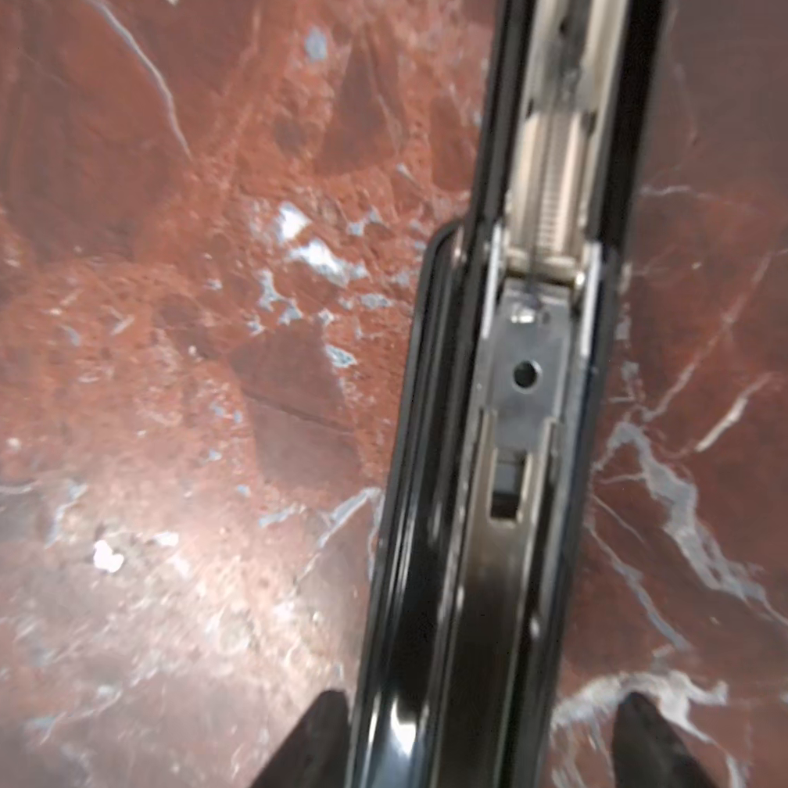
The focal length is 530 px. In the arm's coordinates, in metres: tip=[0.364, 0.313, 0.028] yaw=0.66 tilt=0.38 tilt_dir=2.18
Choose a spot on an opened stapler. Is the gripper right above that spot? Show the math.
Opened stapler: pixel (515, 510)
Where the gripper would land: (467, 716)
Offset right in the image ≈ 0.007 m
Offset up in the image ≈ 0.038 m
Image right, in the arm's axes = (cos(yaw), sin(yaw)) = (cos(0.66), sin(0.66)) = (0.790, 0.613)
Image up, in the arm's axes = (-sin(yaw), cos(yaw)) = (-0.613, 0.790)
Move = offset right × image right + offset up × image up = 0.007 × (0.790, 0.613) + 0.038 × (-0.613, 0.790) = (-0.018, 0.034) m
New position = tip + move = (0.364, 0.313) + (-0.018, 0.034) = (0.346, 0.347) m
Distance to move = √((-0.018)² + 0.034²) = 0.038 m
Lined up (within 0.02 m)? 0.038 ≥ 0.02, so no
